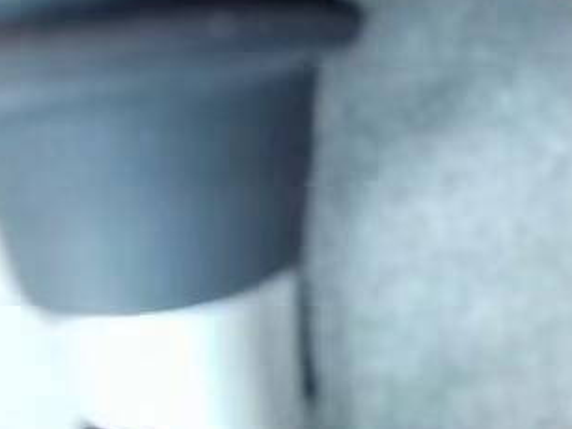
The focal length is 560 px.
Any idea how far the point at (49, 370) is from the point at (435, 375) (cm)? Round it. Roughly 5 cm in a straight line.
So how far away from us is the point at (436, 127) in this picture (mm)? That's 65 mm.
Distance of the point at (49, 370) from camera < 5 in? yes
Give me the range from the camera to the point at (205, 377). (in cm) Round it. It's roughly 6 cm from the lens.
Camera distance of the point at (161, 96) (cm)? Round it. 5 cm.
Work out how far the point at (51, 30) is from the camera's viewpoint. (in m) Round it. The depth is 0.05 m.
